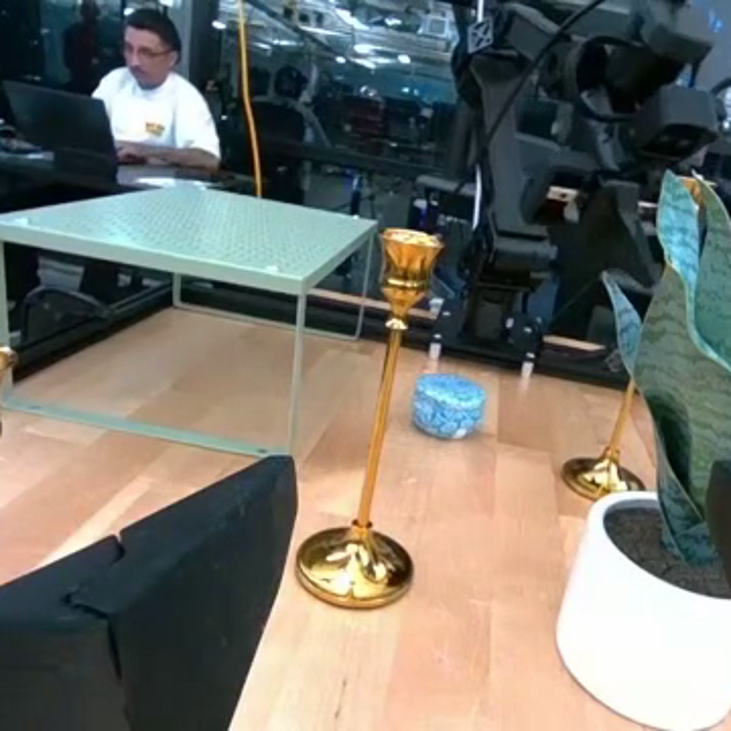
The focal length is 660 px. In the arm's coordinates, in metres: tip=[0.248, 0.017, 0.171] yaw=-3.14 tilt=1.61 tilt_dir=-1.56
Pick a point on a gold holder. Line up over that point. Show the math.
Gold holder: pixel (354, 565)
Going straight down, the gripper lands: below the picture
Offset right in the picture ~ -0.026 m
Offset up in the picture ~ 0.216 m
Picture right, in the arm's axes = (cos(yaw), sin(yaw)) = (cos(-3.14), sin(-3.14)) = (-1.000, -0.002)
Picture up, in the arm's axes = (-sin(yaw), cos(yaw)) = (0.002, -1.000)
Move = offset right * picture right + offset up * picture up = -0.026 * (-1.000, -0.002) + 0.216 * (0.002, -1.000) = (0.026, -0.216) m
Goal = tip + move = (0.248, 0.017) + (0.026, -0.216) = (0.274, -0.199) m
Distance to move = sqrt(0.026**2 + (-0.216)**2) = 0.218 m
Lined up to begin with (within 0.02 m)? 0.218 >= 0.02, so no
